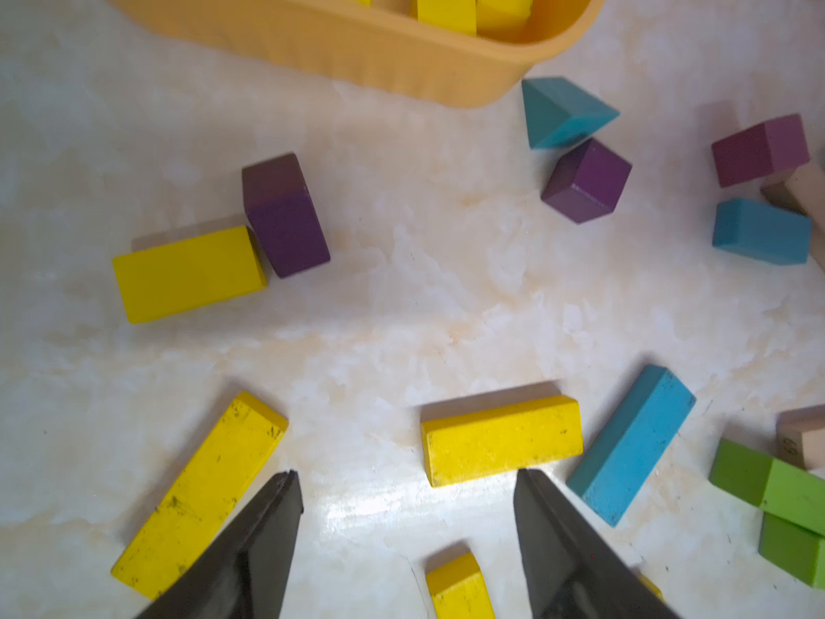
With x growing to the right, is centre_x minus the purple block at (278, 205)'s x greater than zero?
yes
If this photo were printed across a two-page spread, which page would the short yellow bar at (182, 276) be on, right or left?
left
To move the short yellow bar farther from the middle of the picture, which way would it have to go, left or right?
left
